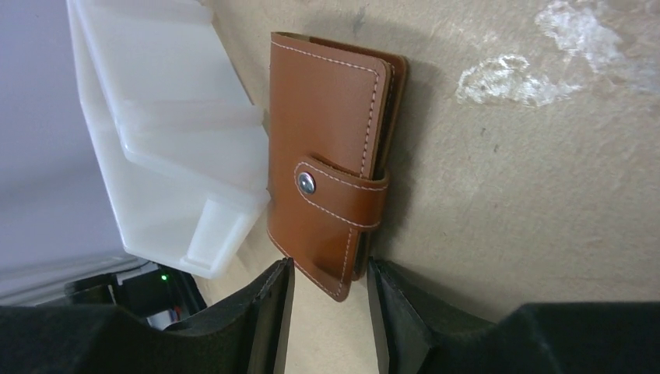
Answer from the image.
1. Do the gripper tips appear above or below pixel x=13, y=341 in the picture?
above
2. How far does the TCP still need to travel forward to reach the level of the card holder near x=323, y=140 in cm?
around 2 cm
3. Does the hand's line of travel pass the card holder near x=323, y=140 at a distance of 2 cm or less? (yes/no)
no
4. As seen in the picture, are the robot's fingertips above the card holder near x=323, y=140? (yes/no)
no
